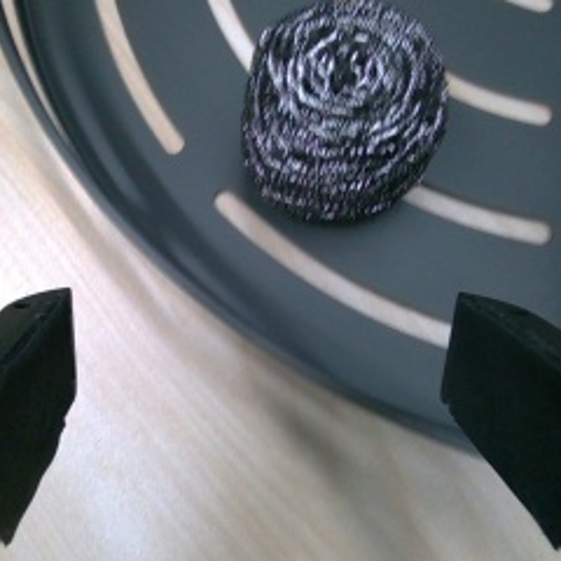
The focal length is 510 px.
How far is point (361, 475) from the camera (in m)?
0.16
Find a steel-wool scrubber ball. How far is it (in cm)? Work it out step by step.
Pixel: (344, 108)
Edge pixels: (244, 111), (447, 111)
Apparent size = 447 - 244 = 203 px
Actual size: about 5.5 cm
Depth = focal length * actual size / apparent size = 510 * 5.5 / 203 = 13.8 cm
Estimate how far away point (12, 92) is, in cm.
19.0
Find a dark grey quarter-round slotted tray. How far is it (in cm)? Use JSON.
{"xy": [534, 281], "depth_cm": 15.8}
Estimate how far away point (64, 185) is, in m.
0.18
